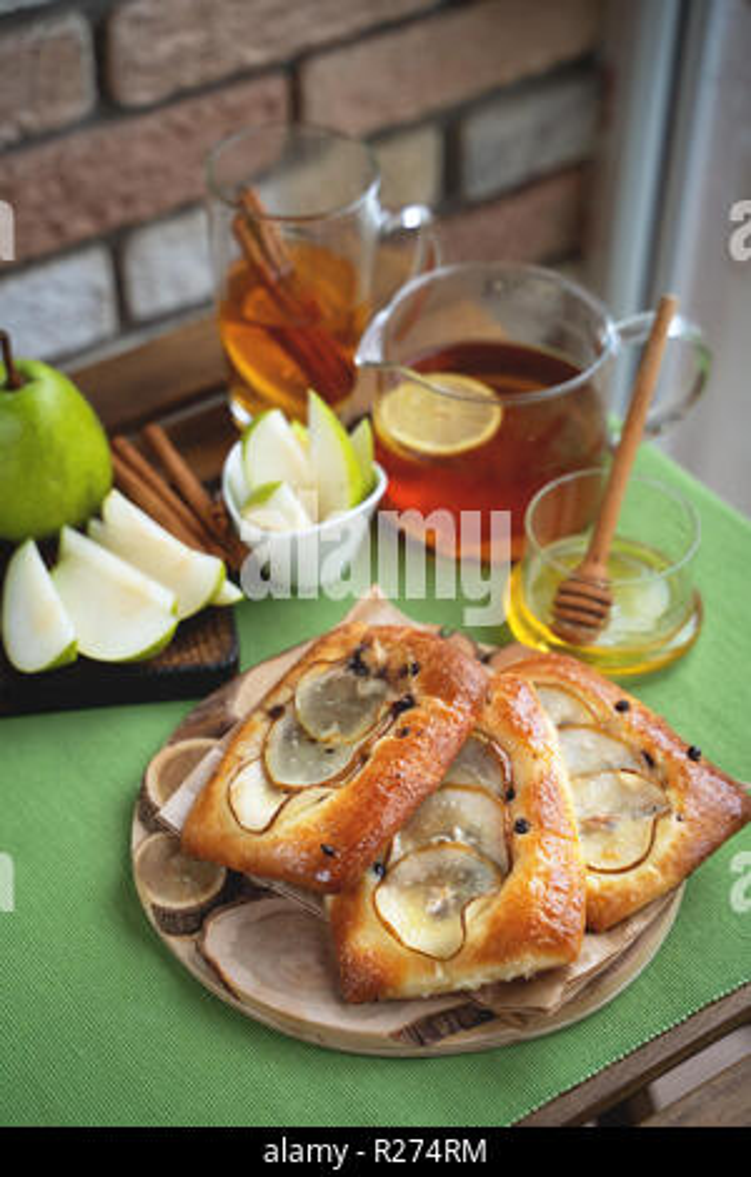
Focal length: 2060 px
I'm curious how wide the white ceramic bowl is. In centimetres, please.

7

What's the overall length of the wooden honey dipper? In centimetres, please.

16

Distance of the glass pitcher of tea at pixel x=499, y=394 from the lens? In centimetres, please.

95

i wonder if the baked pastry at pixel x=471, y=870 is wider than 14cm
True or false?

False.

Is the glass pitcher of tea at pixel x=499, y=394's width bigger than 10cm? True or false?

True.

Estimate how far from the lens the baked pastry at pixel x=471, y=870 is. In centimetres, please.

78

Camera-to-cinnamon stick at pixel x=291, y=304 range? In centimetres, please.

96

